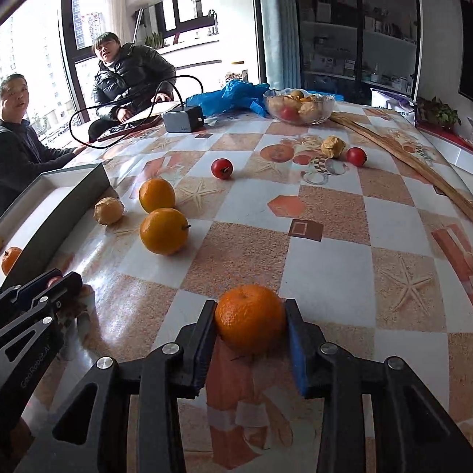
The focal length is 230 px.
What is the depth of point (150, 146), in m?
0.318
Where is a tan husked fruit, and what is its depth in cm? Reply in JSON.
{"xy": [108, 212], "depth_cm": 17.9}
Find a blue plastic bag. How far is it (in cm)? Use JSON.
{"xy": [239, 94], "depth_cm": 36.7}
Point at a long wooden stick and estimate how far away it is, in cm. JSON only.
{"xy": [401, 155], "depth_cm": 24.0}
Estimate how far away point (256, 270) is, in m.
0.149
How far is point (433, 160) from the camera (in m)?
0.245
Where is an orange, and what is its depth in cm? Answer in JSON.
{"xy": [249, 314], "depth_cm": 9.8}
